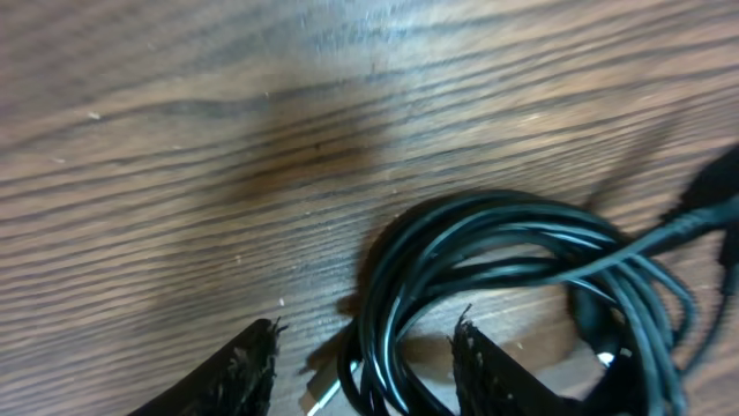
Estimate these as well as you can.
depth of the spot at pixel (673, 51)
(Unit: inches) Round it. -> About 5 inches.
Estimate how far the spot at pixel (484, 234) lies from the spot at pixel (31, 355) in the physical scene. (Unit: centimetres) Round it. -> About 17 centimetres.
